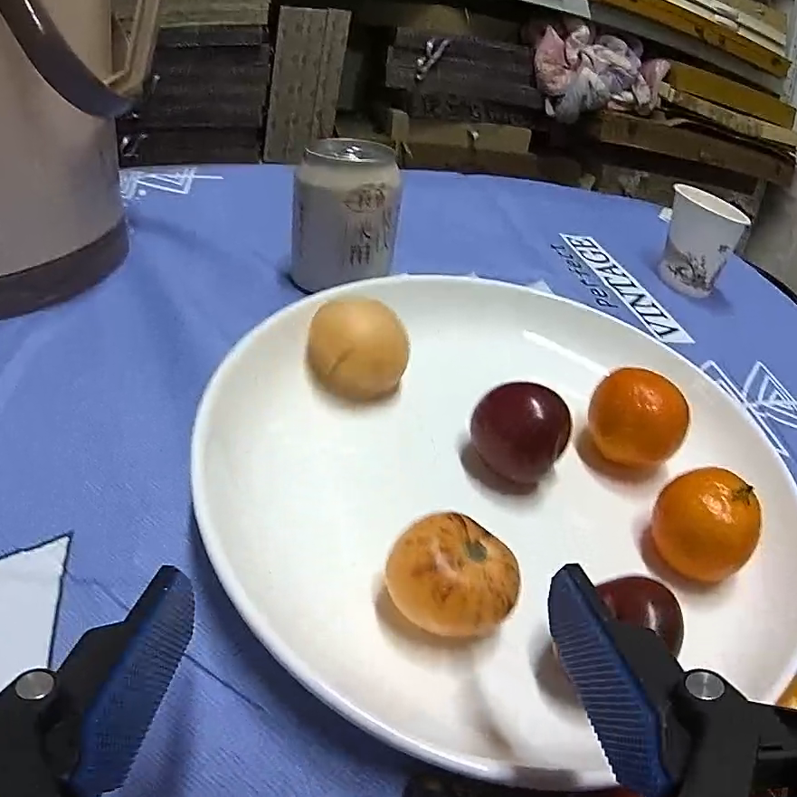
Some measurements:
Prompt: With y measured upward from the image's bottom edge, is the y of the paper cup less than the y of the tall beige thermos?
Response: Yes

Prompt: If I pad the canvas so the tall beige thermos ends up centred, which side needs no padding, right or left?
Response: Right

Prompt: Scanning the photo from left to right, which object comes up first: the speckled orange fruit at (452, 575) or the tall beige thermos?
Response: The tall beige thermos

Prompt: Camera's view: is rightward or leftward the way to push the paper cup so it ends up touching the speckled orange fruit at (452, 575)?
Response: Leftward

